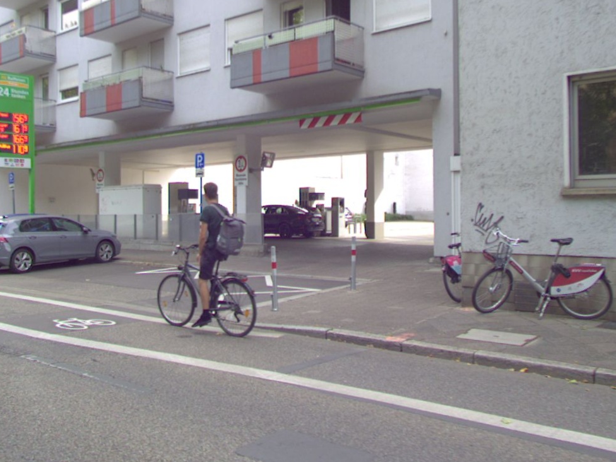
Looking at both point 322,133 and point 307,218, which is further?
point 307,218

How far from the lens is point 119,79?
67.8 ft

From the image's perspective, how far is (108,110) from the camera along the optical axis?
2048 cm

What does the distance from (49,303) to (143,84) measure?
39.6 feet

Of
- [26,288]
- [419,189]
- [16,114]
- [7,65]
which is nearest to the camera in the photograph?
[26,288]

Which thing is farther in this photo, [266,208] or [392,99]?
[266,208]

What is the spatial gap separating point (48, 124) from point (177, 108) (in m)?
7.78

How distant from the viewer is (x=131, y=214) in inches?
916

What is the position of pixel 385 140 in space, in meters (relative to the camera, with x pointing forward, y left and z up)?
(22.38, -2.70, 3.11)

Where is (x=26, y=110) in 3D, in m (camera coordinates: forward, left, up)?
(21.82, 10.18, 4.21)

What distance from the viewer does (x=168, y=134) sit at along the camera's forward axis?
20136mm

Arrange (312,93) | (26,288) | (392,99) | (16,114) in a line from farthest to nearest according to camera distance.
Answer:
1. (16,114)
2. (312,93)
3. (392,99)
4. (26,288)

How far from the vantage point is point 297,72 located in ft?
51.1

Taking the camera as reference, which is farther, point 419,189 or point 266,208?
point 419,189

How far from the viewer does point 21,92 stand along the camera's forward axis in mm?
21629

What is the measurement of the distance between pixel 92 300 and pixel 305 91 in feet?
28.8

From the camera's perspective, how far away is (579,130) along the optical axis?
27.4ft

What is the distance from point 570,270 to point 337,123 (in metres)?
9.28

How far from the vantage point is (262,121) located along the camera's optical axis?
1767 centimetres

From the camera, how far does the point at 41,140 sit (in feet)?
84.8

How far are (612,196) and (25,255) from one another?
13.6 metres

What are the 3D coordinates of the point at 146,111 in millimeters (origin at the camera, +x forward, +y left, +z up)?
(20511, 5398, 3876)

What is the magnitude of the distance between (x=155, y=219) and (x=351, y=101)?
8.91 meters
